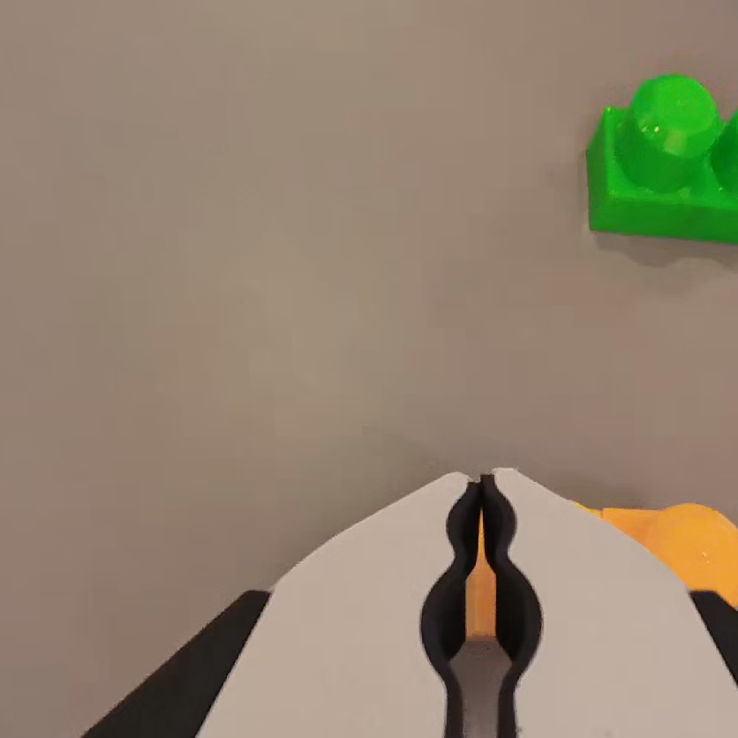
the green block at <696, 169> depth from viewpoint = 22 cm
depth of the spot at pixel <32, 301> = 23 cm
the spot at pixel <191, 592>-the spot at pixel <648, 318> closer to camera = the spot at pixel <191, 592>
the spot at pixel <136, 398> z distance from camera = 22 cm
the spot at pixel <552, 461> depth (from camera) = 21 cm
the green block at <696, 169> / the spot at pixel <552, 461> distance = 10 cm
